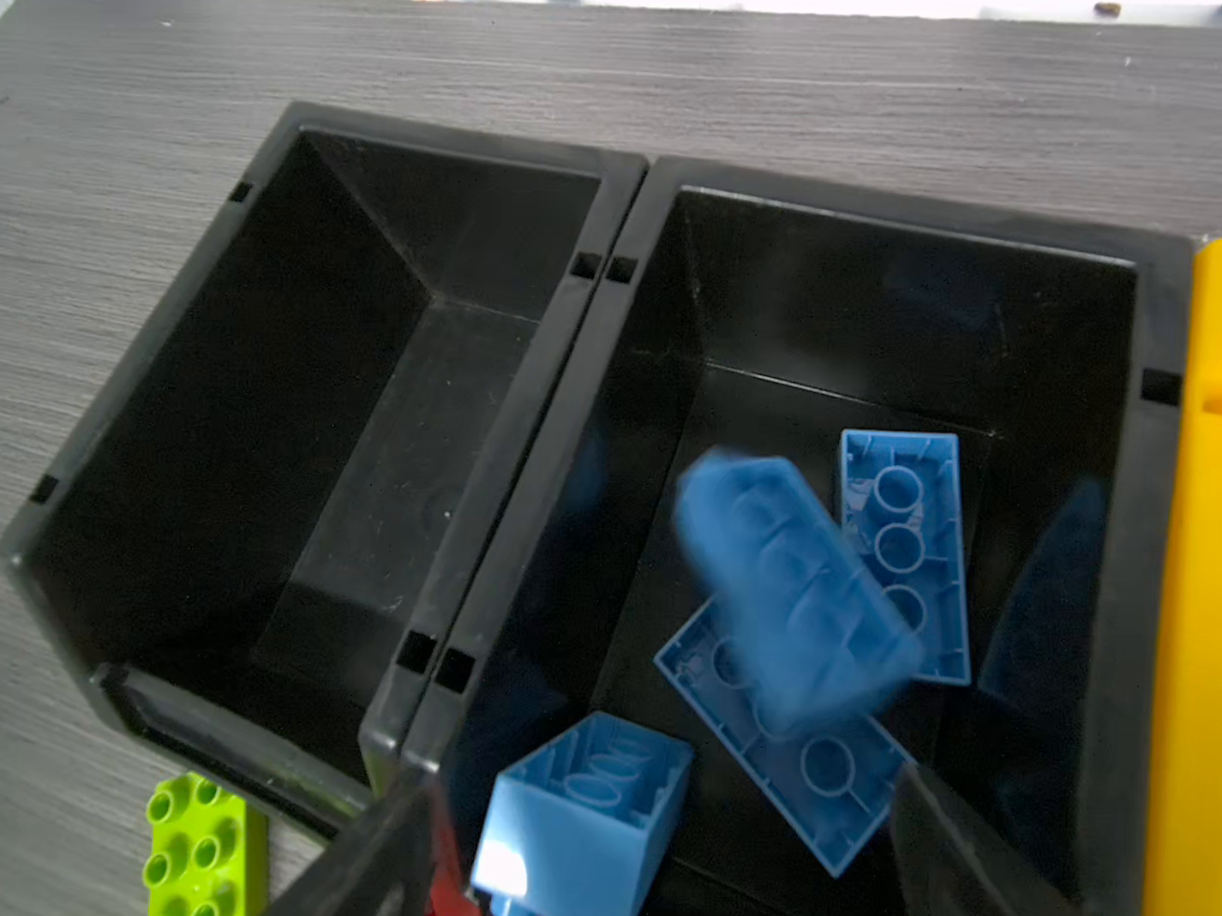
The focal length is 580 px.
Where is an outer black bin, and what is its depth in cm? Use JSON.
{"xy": [243, 542], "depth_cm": 18.9}
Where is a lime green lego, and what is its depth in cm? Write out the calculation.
Pixel: (209, 853)
Edge pixels: (143, 873), (266, 881)
Size in the image = √((266 − 143)² + (881 − 873)²) = 123 px
Physical size ≈ 3.6 cm
Distance from the camera = focal length × physical size ÷ size in the image = 580 × 3.6 ÷ 123 = 17.0 cm
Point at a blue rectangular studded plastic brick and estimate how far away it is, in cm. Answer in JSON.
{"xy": [586, 803], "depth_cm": 11.2}
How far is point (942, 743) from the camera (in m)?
0.15
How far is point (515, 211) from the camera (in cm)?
17.5
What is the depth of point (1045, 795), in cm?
9.9
